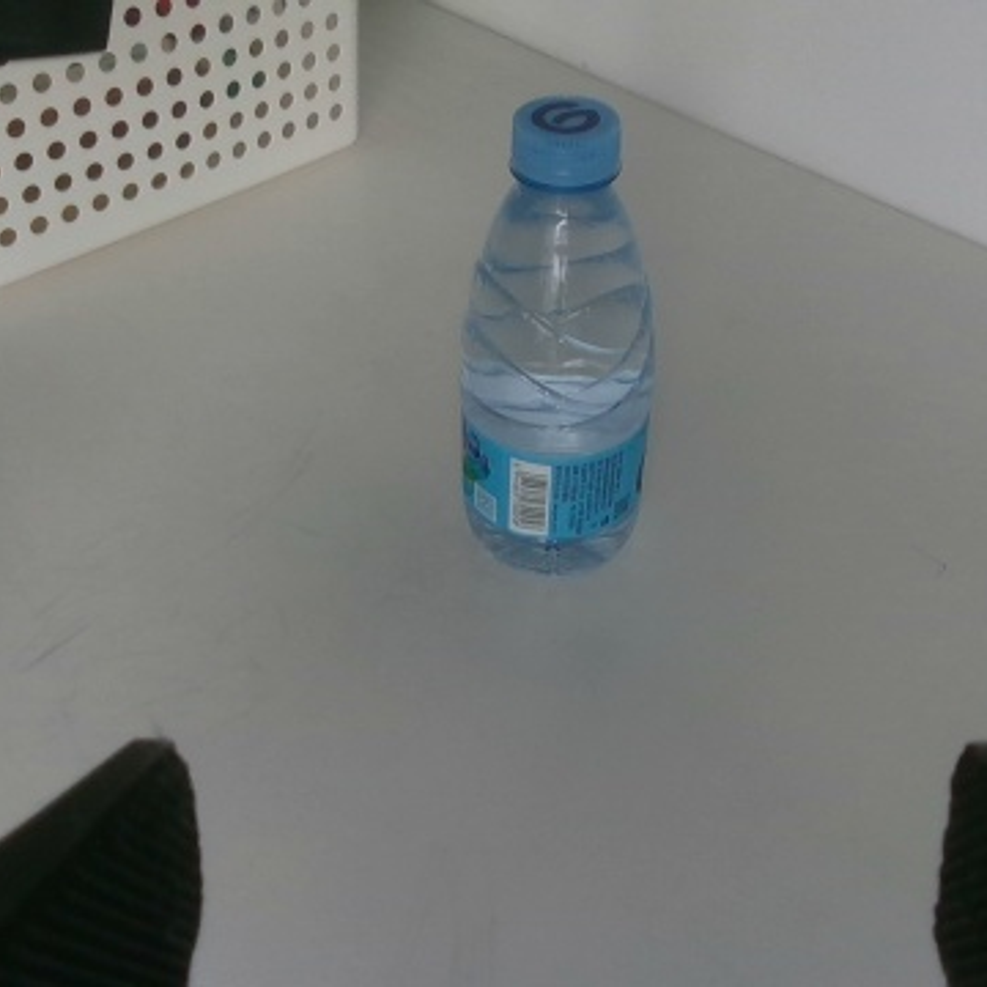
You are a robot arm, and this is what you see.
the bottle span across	6.1 cm
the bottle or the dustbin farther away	the dustbin
